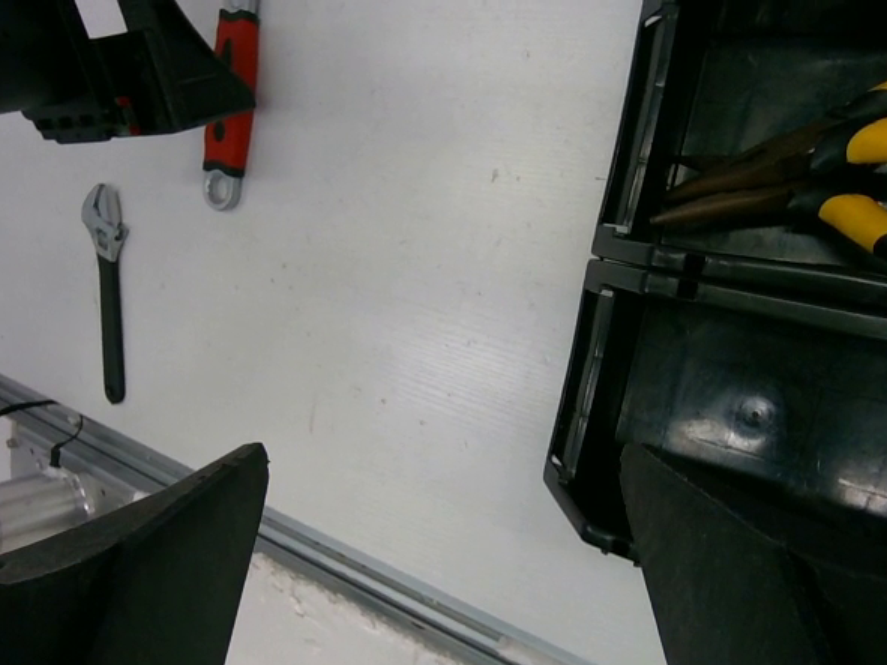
**Question:** Dragging the red-handled wrench seen at 236,45 to the left in the image: away from the centre or toward the centre?
**Answer:** away from the centre

**Question:** The yellow pliers seen at 790,173 is not as close as the red-handled wrench seen at 236,45 to which side edge of the photo, left or right?
**Answer:** left

**Question:** Scanning upward from the bottom edge of the image, which of the red-handled wrench seen at 236,45 or the yellow pliers seen at 790,173 do you hit first?
**Answer:** the yellow pliers

**Question:** To make 'the red-handled wrench seen at 236,45 is ___ the camera than the yellow pliers seen at 790,173' false, which would you put in the blank, farther from or closer to?
**Answer:** closer to

**Question:** If a horizontal line sweeps down the photo from its top edge, which would it touch first, the yellow pliers seen at 790,173 or the red-handled wrench seen at 236,45?
**Answer:** the red-handled wrench

